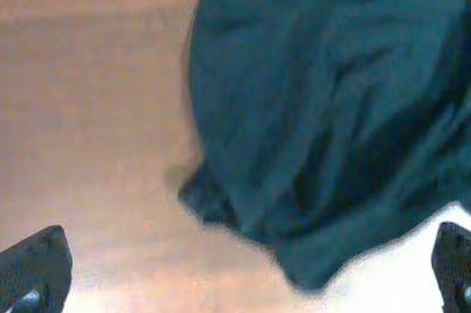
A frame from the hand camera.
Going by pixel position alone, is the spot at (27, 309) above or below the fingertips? Below
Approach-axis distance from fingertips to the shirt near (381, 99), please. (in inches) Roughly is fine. 12 in
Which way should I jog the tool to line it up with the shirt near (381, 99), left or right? Right
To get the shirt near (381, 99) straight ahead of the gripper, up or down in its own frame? Down
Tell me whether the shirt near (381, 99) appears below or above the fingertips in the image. Above
